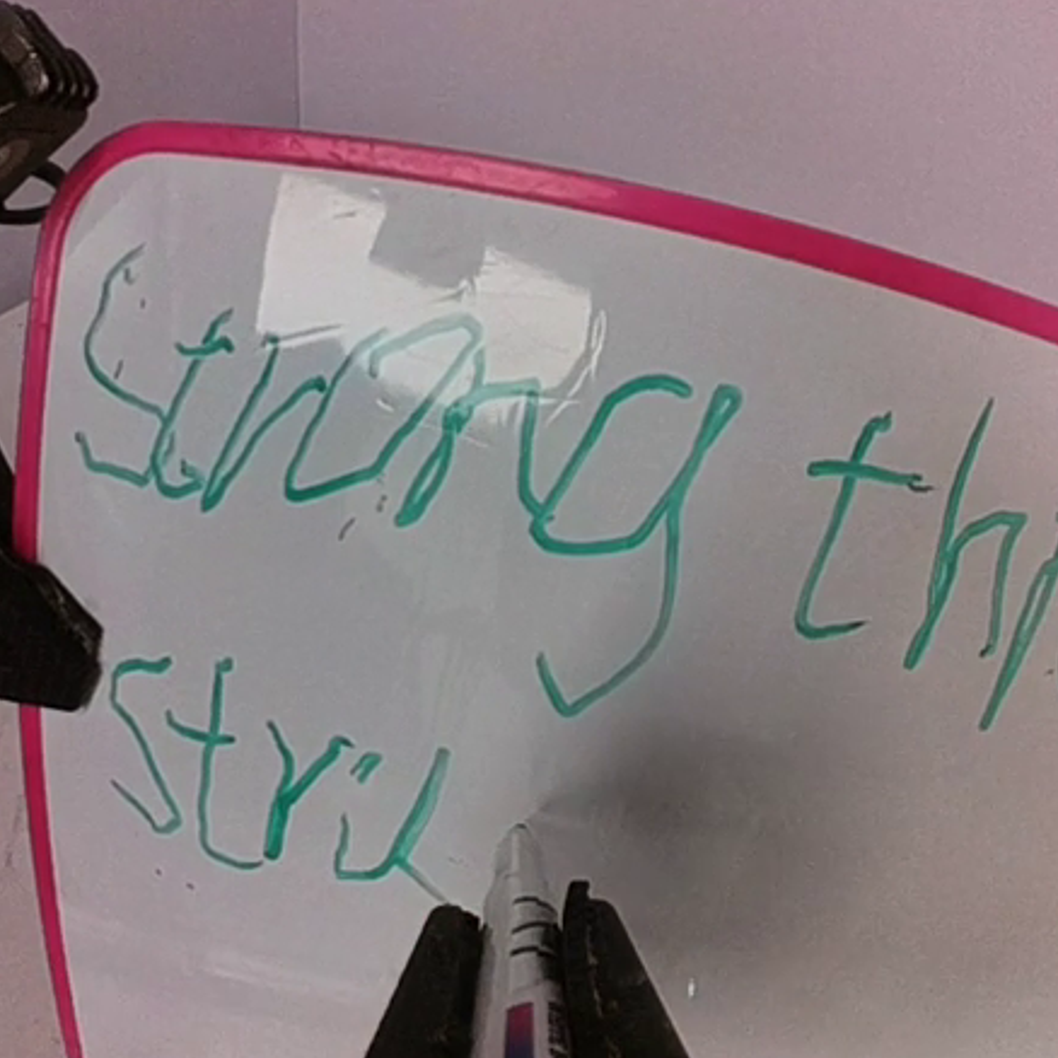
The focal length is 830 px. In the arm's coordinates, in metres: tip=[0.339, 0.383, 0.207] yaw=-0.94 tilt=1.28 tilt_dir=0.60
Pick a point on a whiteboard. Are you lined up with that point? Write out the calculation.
Whiteboard: pixel (921, 856)
Going straight down, the gripper lands at: (535, 937)
Offset right in the picture ≈ 0.079 m
Offset up in the picture ≈ 0.023 m
Picture right, in the arm's axes = (cos(yaw), sin(yaw)) = (cos(-0.94), sin(-0.94)) = (0.590, -0.808)
Picture up, in the arm's axes = (-sin(yaw), cos(yaw)) = (0.808, 0.590)
Move = offset right × picture right + offset up × picture up = 0.079 × (0.590, -0.808) + 0.023 × (0.808, 0.590) = (0.065, -0.050) m
Goal = tip + move = (0.339, 0.383) + (0.065, -0.050) = (0.404, 0.333) m
Length of the move = √(0.065² + (-0.050)²) = 0.082 m
Lined up (within 0.02 m)? 0.082 ≥ 0.02, so no
